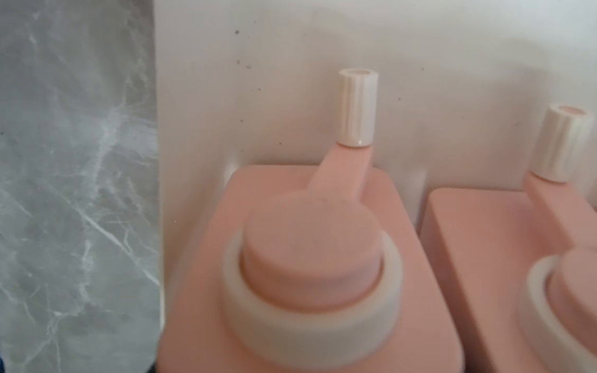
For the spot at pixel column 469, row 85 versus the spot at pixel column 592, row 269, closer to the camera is the spot at pixel column 592, row 269.
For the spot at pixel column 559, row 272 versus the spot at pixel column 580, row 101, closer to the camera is the spot at pixel column 559, row 272.
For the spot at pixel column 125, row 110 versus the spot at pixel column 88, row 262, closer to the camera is the spot at pixel column 125, row 110.
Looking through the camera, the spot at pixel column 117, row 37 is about 11 cm away.
